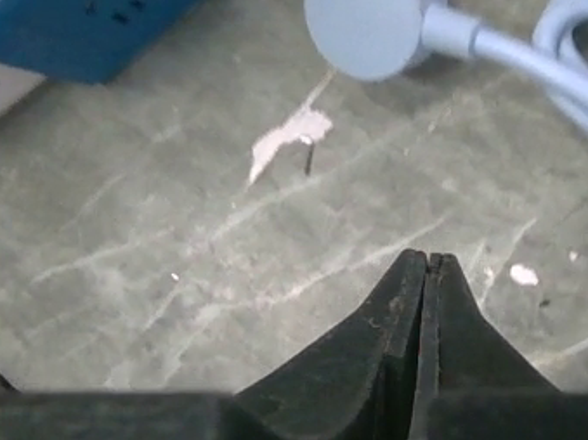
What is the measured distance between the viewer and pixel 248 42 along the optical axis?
0.798 ft

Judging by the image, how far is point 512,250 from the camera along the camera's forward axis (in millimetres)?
214

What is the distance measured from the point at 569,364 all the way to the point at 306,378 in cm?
14.7

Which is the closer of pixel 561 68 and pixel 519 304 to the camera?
pixel 561 68

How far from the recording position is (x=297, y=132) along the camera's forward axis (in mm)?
238

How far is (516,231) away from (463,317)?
0.117 meters

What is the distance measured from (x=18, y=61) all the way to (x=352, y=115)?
9.3 cm

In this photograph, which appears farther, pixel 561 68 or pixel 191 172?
pixel 191 172

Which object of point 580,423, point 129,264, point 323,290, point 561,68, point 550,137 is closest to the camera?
point 580,423

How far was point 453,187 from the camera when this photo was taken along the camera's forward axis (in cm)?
22.0

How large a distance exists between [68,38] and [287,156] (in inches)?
2.72

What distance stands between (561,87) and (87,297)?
0.167m

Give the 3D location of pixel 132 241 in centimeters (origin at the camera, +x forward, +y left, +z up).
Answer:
(25.8, 5.0, -0.6)

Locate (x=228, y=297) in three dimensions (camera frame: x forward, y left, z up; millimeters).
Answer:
(246, 19, -24)

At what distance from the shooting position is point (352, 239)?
0.760 feet

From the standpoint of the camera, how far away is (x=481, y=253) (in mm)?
217

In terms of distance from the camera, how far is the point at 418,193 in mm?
224

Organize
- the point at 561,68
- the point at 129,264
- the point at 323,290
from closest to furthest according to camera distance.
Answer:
1. the point at 561,68
2. the point at 323,290
3. the point at 129,264

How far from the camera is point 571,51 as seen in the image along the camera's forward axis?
18.4 centimetres

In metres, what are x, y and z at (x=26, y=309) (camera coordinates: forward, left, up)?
(0.272, 0.085, -0.029)

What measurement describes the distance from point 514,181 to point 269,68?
0.277 feet

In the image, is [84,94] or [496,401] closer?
[496,401]

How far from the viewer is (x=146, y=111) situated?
0.256 meters
